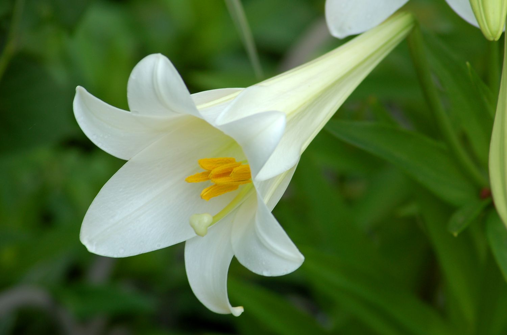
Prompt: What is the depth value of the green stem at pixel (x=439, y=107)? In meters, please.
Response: 0.332 meters

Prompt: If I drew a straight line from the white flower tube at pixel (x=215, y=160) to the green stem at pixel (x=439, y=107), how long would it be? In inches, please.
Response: 3.8 inches

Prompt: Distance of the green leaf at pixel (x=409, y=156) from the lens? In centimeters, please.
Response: 35.3 centimeters

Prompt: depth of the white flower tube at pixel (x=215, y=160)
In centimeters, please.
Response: 32.6 centimeters

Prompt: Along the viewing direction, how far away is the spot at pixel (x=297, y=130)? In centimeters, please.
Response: 30.3 centimeters

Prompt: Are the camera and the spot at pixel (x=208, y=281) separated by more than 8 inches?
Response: yes

